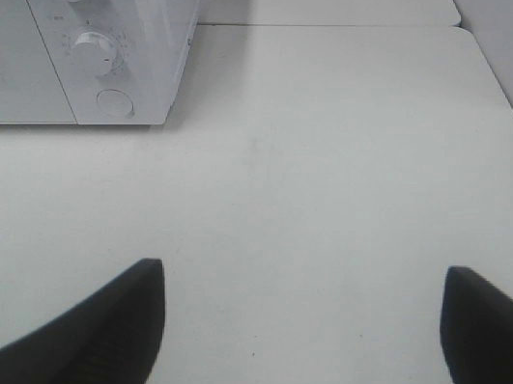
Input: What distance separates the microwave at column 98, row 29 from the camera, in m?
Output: 0.431 m.
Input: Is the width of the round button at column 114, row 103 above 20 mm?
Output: Yes.
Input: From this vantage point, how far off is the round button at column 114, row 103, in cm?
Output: 49.0 cm.
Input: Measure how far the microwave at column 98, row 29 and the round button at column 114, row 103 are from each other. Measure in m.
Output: 0.083 m.
